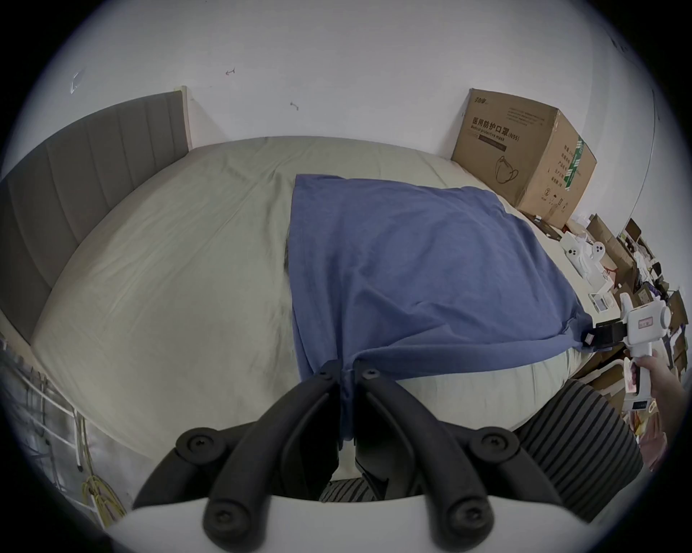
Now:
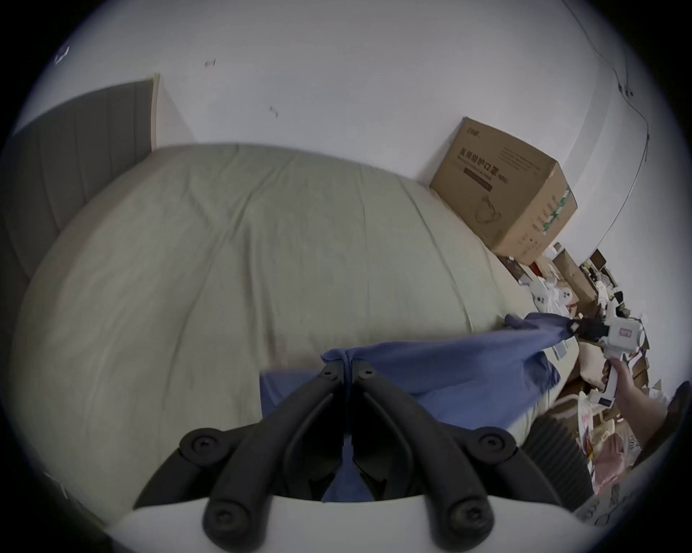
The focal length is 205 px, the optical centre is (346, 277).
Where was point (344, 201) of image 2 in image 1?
[362, 164]
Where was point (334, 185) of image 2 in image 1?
[353, 155]
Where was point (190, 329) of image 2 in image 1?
[225, 234]
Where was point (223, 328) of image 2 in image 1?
[251, 231]
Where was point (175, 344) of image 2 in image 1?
[210, 244]
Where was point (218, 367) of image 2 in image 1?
[242, 253]
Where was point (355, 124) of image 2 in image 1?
[369, 108]
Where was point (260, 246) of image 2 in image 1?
[287, 188]
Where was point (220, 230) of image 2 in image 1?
[255, 183]
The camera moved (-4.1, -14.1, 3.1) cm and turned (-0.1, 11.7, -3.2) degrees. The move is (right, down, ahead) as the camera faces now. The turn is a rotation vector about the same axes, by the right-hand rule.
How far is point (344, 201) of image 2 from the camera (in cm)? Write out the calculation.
In image 1: (362, 164)
Lens distortion: too large to triangulate
Estimated depth: about 53.4 cm
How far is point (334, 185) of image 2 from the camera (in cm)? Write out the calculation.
In image 1: (353, 155)
Lens distortion: too large to triangulate
Estimated depth: about 59.3 cm
